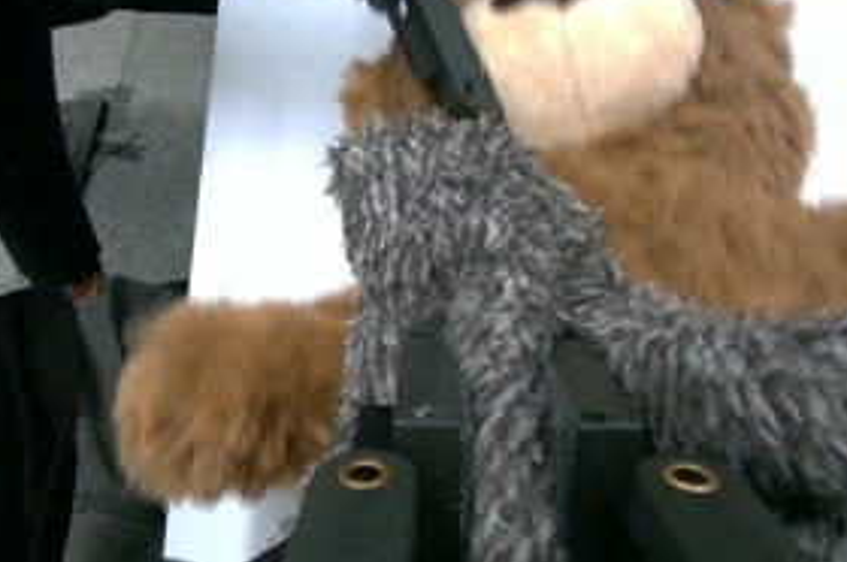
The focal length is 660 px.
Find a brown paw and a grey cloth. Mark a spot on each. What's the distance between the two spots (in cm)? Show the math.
Brown paw: pixel (228, 376), depth ≈ 15.1 cm
Grey cloth: pixel (803, 397), depth ≈ 8.2 cm
Difference across the image ≈ 9.2 cm
Depth difference = 15.1 - 8.2 = 6.9 cm
Straight-line distance = sqrt(difference across the image^2 + depth difference^2) = sqrt(9.2^2 + 6.9^2) = 11.5 cm
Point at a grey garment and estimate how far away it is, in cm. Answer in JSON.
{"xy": [119, 521], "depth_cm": 29.8}
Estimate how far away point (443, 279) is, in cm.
10.8
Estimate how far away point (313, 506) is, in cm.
6.4
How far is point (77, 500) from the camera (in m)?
0.30
